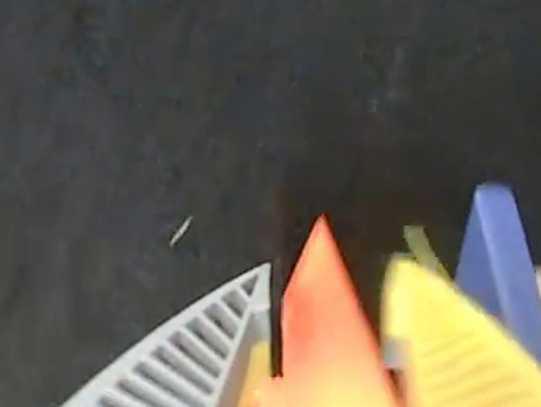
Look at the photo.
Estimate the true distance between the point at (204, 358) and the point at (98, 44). Roughly 0.055 m.
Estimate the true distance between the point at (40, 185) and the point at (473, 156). Roughly 0.076 m.
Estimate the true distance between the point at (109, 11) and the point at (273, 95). Roughly 0.030 m.
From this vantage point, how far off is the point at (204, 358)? Roughly 0.102 m.
